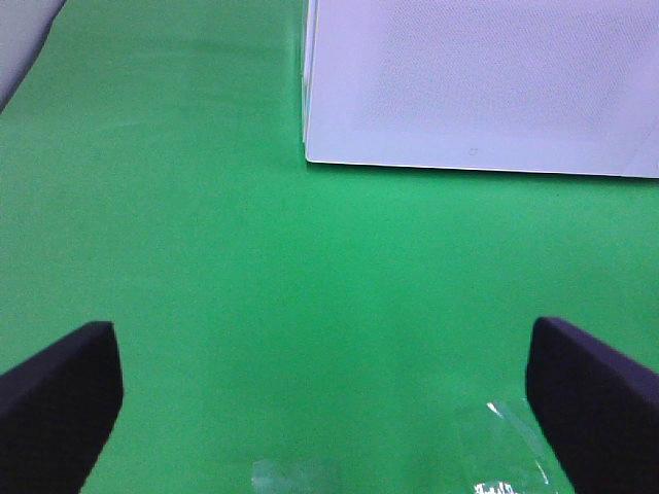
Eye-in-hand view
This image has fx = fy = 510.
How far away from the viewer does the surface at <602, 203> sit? That's 50.6cm.
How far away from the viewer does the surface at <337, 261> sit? That's 44.1cm.
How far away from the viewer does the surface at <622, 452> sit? That's 8.8cm.
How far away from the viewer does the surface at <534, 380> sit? That's 12.0cm.
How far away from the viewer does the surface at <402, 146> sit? That's 49.8cm.
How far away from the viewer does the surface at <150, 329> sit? That's 39.1cm.
